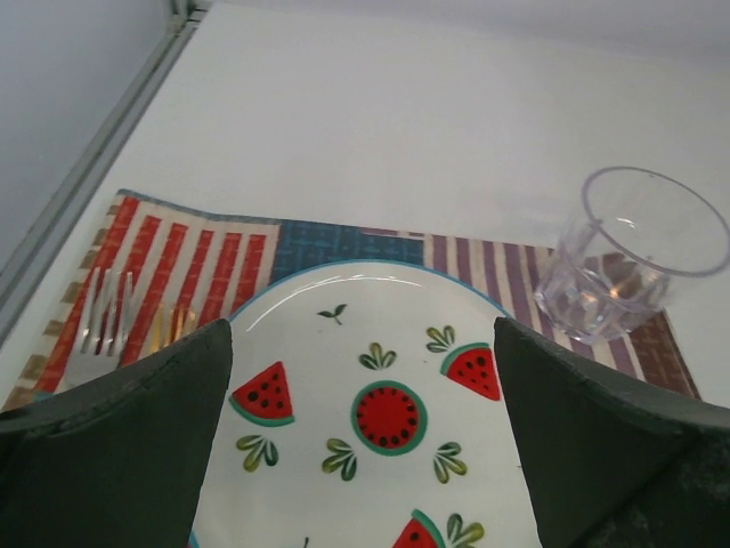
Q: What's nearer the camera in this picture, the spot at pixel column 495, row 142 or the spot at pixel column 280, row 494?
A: the spot at pixel column 280, row 494
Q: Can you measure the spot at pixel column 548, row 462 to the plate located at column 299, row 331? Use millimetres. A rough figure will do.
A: 182mm
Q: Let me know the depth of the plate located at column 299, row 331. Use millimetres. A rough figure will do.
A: 268mm
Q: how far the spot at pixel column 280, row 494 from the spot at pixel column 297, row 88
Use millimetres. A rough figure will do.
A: 374mm
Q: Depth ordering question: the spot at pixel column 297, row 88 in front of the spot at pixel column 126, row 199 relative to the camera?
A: no
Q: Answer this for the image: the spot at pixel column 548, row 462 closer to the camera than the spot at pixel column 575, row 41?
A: yes
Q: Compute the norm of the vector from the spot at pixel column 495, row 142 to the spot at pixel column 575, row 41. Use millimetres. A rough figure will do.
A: 277mm
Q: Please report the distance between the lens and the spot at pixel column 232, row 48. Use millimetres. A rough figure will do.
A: 478mm
